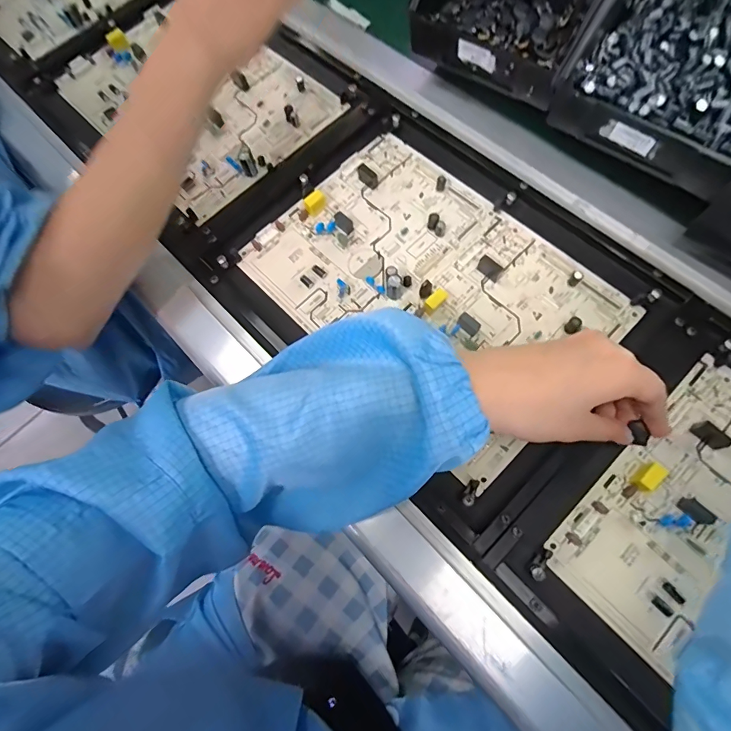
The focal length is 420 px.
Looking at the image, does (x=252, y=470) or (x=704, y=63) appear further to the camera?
(x=704, y=63)

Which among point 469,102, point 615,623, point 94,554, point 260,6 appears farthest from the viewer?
point 469,102

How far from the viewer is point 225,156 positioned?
0.42 meters

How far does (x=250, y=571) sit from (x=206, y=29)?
0.49 metres

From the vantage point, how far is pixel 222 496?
0.27 meters

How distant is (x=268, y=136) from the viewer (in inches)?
16.71

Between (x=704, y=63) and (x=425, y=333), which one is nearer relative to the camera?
(x=425, y=333)

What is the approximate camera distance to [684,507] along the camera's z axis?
0.28 m

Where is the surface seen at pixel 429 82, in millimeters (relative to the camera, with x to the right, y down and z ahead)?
(66, -294, 437)

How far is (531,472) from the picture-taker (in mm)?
297

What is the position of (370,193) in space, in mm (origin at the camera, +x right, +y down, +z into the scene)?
(5, -161, 396)

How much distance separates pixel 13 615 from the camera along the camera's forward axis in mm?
194

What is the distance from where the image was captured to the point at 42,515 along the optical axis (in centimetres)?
22.3

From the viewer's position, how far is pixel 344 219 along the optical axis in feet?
1.24

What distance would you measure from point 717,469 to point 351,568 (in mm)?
359

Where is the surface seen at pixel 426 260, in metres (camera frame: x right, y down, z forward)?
(0.053, -0.091, 0.365)

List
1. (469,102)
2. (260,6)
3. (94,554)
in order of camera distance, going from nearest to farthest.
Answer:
1. (94,554)
2. (260,6)
3. (469,102)

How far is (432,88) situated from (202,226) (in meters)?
0.28

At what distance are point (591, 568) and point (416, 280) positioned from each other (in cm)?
24.6

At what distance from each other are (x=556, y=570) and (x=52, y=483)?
30.6cm

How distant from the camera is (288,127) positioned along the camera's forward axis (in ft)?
1.40

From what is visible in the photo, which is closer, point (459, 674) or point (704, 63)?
point (704, 63)

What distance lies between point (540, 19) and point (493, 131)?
0.315 feet
